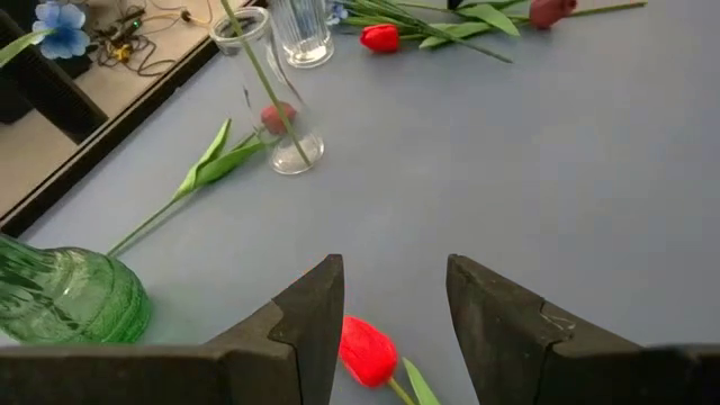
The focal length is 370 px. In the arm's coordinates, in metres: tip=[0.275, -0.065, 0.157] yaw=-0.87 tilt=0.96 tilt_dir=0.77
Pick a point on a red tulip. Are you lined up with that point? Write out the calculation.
Red tulip: pixel (362, 349)
Going straight down, the gripper lands at: (405, 371)
Offset right in the image ≈ -0.026 m
Offset up in the image ≈ 0.011 m
Image right, in the arm's axes = (cos(yaw), sin(yaw)) = (cos(-0.87), sin(-0.87)) = (0.645, -0.764)
Image up, in the arm's axes = (-sin(yaw), cos(yaw)) = (0.764, 0.645)
Move = offset right × image right + offset up × image up = -0.026 × (0.645, -0.764) + 0.011 × (0.764, 0.645) = (-0.008, 0.027) m
Goal = tip + move = (0.275, -0.065) + (-0.008, 0.027) = (0.267, -0.038) m
Distance to move = √((-0.008)² + 0.027²) = 0.028 m
Lined up (within 0.02 m)? 0.028 ≥ 0.02, so no
